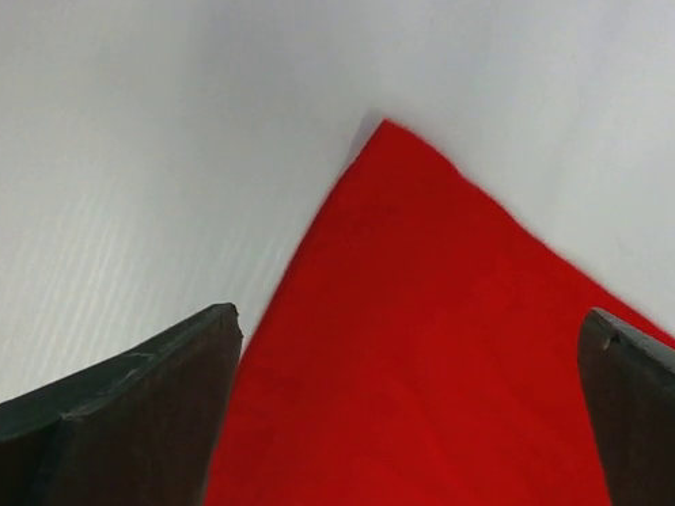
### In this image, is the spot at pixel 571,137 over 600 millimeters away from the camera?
No

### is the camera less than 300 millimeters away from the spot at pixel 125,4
Yes

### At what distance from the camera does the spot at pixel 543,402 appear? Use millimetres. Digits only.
271

